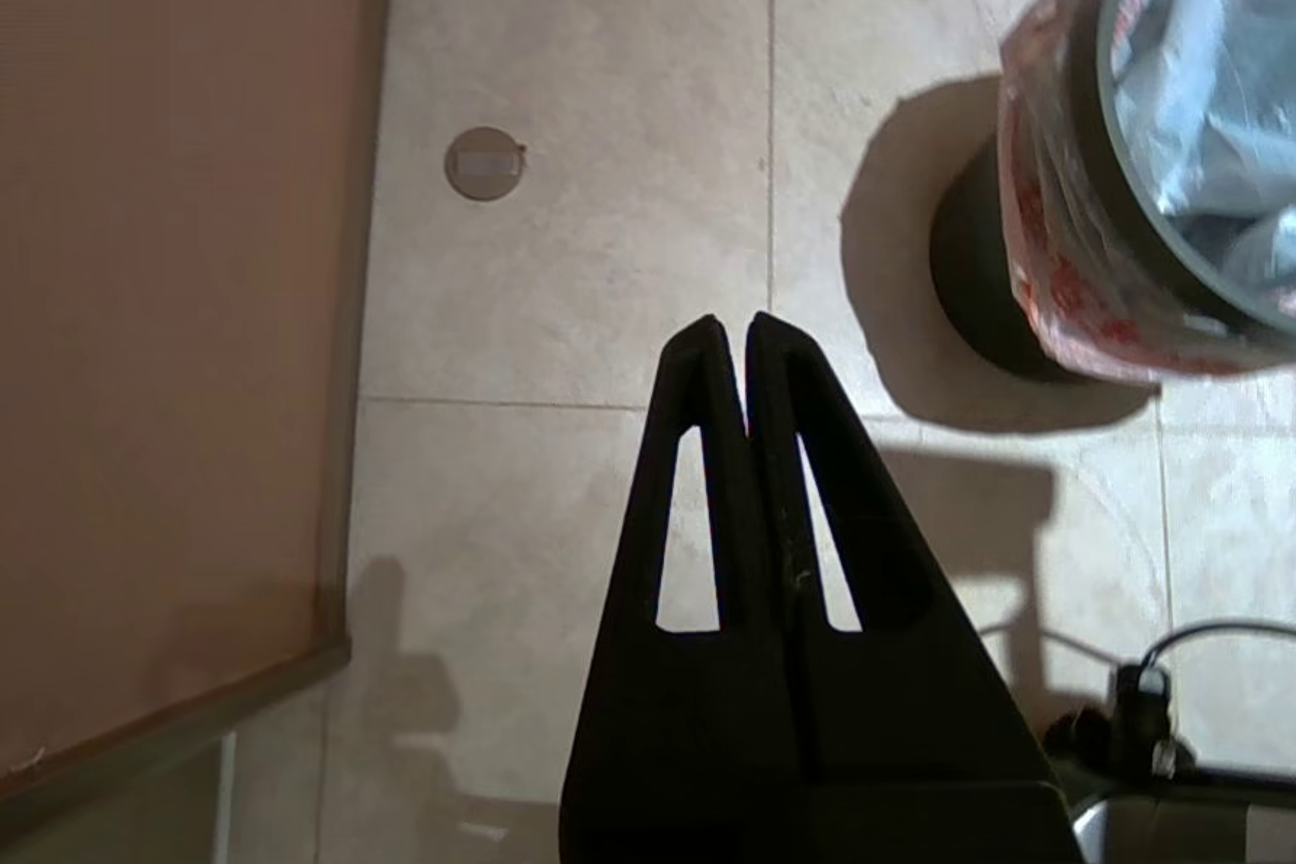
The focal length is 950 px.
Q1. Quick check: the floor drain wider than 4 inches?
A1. no

